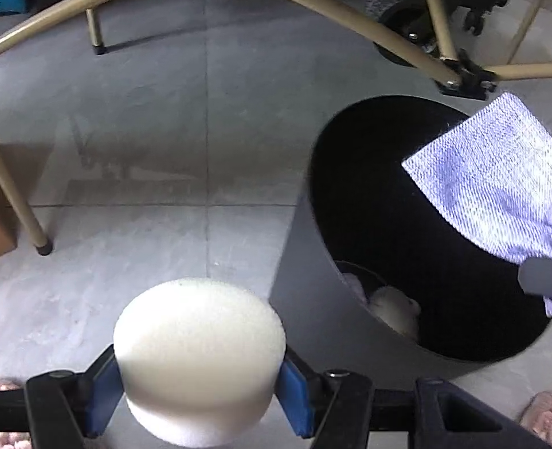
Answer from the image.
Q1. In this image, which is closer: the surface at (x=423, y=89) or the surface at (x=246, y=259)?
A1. surface at (x=246, y=259)

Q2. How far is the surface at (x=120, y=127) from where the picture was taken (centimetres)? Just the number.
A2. 63.7

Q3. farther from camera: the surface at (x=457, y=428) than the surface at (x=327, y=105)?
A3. No

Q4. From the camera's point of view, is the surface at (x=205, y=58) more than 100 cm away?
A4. No

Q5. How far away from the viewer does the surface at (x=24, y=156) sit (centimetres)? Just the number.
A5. 58.4

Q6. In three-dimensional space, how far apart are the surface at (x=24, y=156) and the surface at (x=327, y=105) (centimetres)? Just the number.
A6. 51.3

